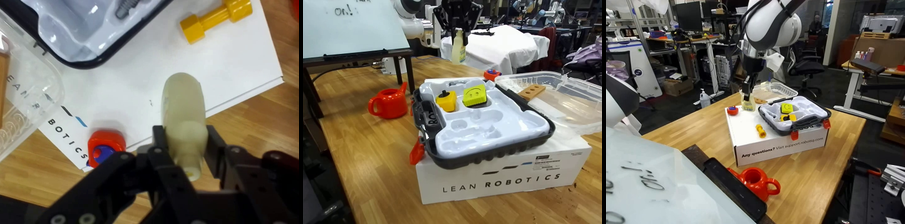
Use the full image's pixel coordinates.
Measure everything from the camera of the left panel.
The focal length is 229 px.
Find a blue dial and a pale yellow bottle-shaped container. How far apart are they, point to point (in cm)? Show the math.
Blue dial: at (105, 147), depth ≈ 31.5 cm
Pale yellow bottle-shaped container: at (183, 102), depth ≈ 17.1 cm
Offset across the image ≈ 9.9 cm
Depth offset = 31.5 - 17.1 = 14.4 cm
Straight-line distance = sqrt(offset across the image^2 + depth offset^2) = sqrt(9.9^2 + 14.4^2) = 17.5 cm
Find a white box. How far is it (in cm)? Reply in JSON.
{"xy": [130, 96], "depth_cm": 30.6}
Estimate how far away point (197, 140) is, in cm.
14.9
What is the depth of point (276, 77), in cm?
28.5
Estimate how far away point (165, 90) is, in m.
0.197
